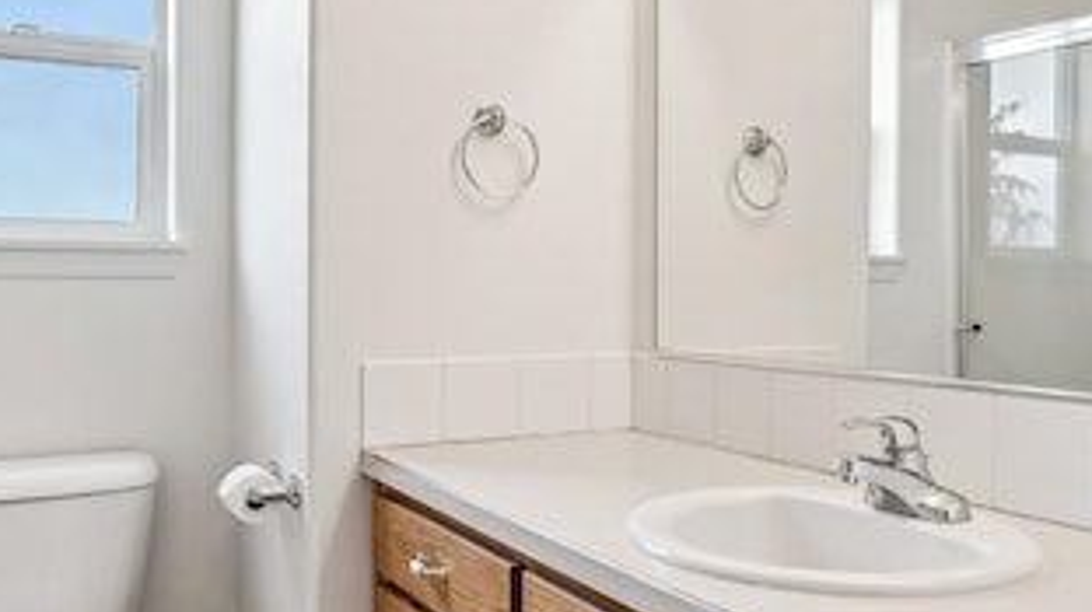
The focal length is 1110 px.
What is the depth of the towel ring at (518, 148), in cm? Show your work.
Edges: (495, 102), (495, 207)
Actual span ≈ 19.9 cm
Span in the image = 207 - 102 = 105 px
Depth = focal length · actual span / span in the image = 1110 · 19.9 / 105 = 210.4 cm
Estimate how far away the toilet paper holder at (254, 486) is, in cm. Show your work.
Edges: (216, 495), (299, 480)
Actual span ≈ 15.4 cm
Span in the image = √((299 - 216)² + (495 - 480)²) = 84 px
Depth = focal length · actual span / span in the image = 1110 · 15.4 / 84 = 203.5 cm
